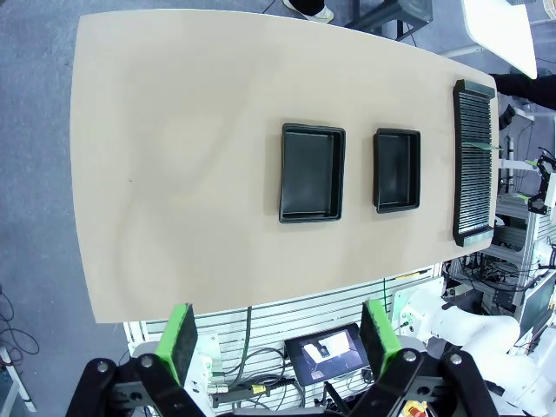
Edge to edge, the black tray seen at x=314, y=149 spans 12.7 centimetres.
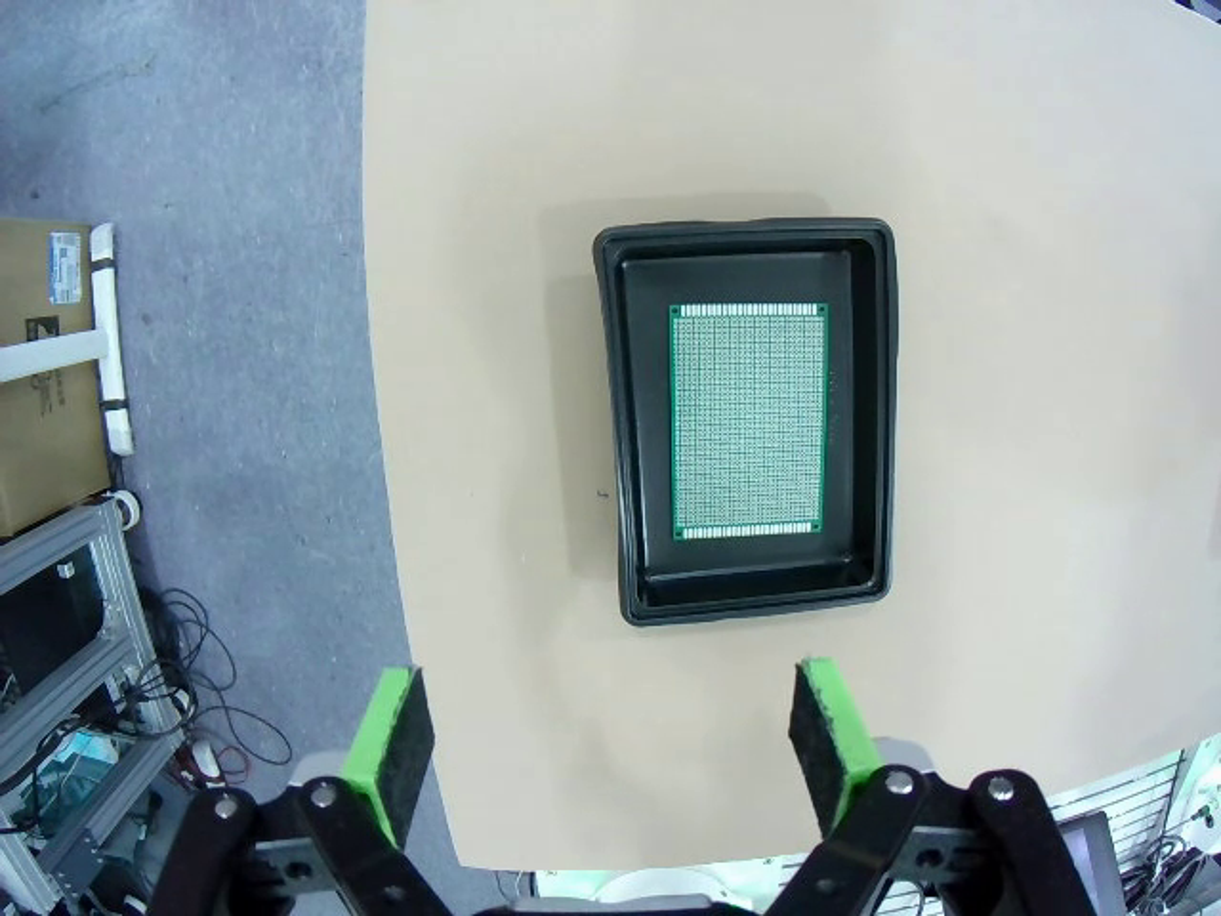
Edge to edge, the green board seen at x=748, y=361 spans 7.9 centimetres.
